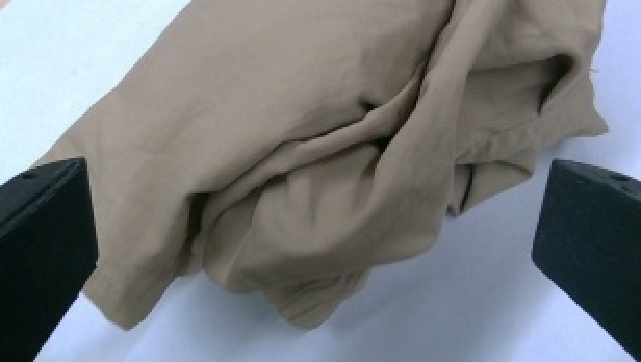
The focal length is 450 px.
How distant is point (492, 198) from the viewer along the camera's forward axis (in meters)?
0.20

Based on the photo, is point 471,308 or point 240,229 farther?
point 471,308

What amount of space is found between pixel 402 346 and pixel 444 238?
47 mm

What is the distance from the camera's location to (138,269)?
134mm

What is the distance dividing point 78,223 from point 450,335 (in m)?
0.15

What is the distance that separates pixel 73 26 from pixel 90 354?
8.47 inches

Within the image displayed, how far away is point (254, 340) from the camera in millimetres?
191

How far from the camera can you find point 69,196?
0.08 meters

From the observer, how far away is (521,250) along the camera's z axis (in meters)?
0.19

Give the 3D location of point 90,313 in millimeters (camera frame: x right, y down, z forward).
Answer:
(-110, 63, 208)

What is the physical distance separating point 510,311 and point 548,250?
0.10 m

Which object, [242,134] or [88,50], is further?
[88,50]

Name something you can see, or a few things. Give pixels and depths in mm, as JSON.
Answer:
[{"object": "cloth", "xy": [340, 75], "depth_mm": 121}]

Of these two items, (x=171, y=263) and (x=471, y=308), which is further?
(x=471, y=308)

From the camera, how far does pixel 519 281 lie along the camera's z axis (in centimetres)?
18.5

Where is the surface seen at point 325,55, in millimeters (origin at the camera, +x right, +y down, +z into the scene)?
(1, -34, 122)

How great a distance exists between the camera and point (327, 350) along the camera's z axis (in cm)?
18.5

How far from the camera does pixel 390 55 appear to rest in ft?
0.41
